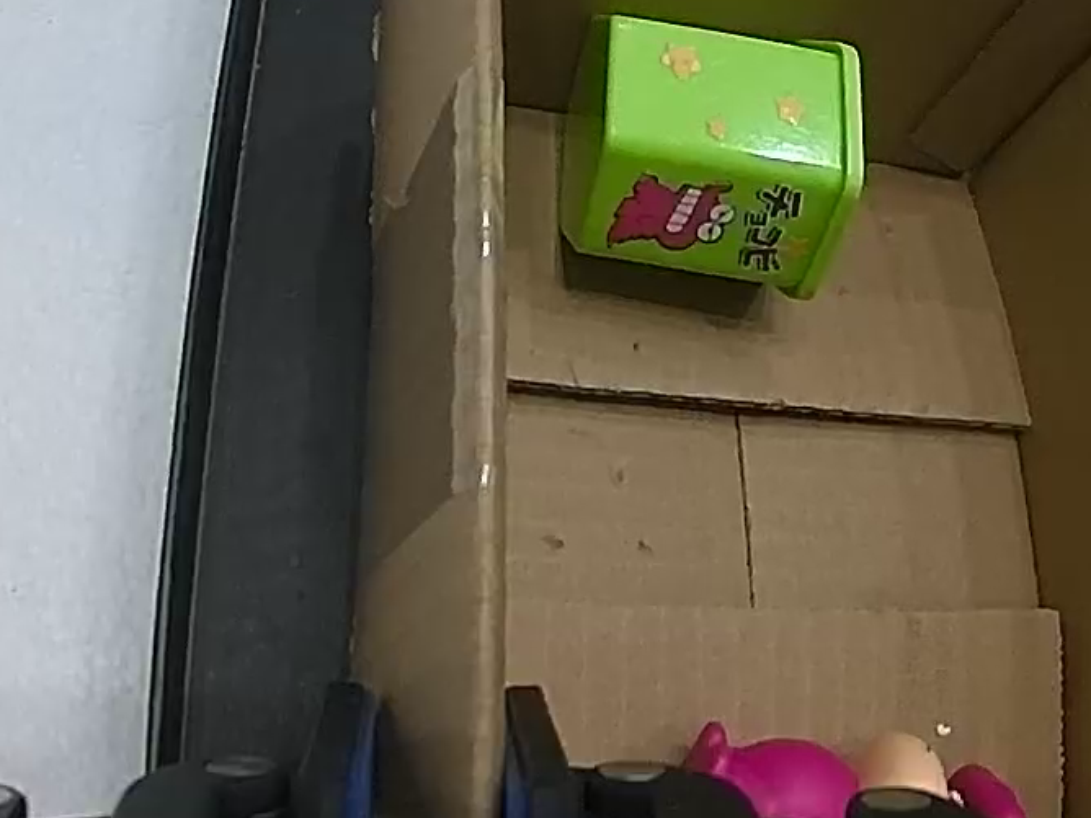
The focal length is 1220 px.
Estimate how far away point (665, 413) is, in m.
0.246
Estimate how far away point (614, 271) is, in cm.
25.2
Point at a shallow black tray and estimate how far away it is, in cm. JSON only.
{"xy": [265, 466], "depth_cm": 23.3}
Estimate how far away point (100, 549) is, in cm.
22.3
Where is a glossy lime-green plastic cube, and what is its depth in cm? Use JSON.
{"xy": [717, 157], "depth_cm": 21.1}
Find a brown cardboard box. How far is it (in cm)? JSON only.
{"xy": [1026, 489], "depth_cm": 25.5}
